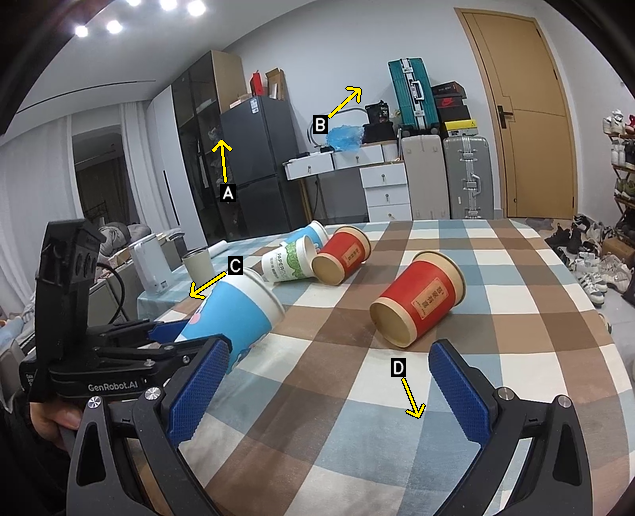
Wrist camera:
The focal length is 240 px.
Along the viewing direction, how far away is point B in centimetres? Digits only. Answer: 174
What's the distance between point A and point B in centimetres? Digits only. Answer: 144
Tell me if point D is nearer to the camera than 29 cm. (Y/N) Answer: Y
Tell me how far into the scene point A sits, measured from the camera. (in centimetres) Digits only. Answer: 204
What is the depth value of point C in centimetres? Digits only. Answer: 45
